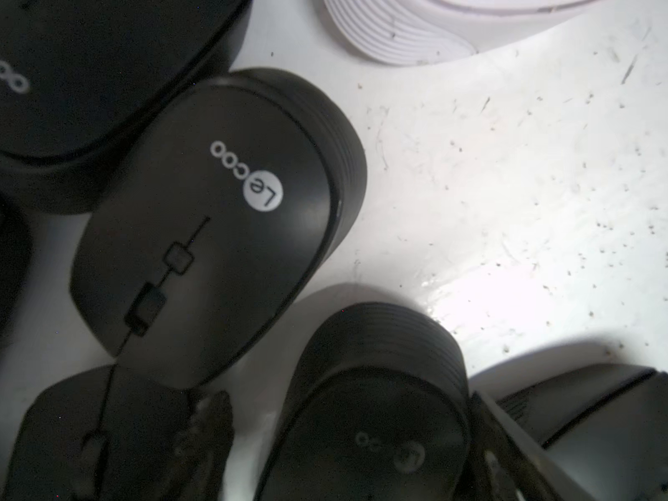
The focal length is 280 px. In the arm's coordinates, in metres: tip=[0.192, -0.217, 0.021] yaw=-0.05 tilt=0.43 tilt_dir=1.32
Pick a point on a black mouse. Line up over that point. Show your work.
Black mouse: at (223, 214)
Where the gripper would land: (342, 384)
Error right in the image ≈ -0.032 m
Error up in the image ≈ 0.059 m
Image right, in the arm's axes = (cos(yaw), sin(yaw)) = (cos(-0.05), sin(-0.05)) = (0.999, -0.050)
Image up, in the arm's axes = (-sin(yaw), cos(yaw)) = (0.050, 0.999)
Move = error right * image right + error up * image up = -0.032 * (0.999, -0.050) + 0.059 * (0.050, 0.999) = (-0.029, 0.061) m
Goal = tip + move = (0.192, -0.217) + (-0.029, 0.061) = (0.163, -0.156) m
Distance to move = sqrt((-0.029)^2 + 0.061^2) = 0.068 m
Lined up to begin with (within 0.02 m)? 0.068 >= 0.02, so no
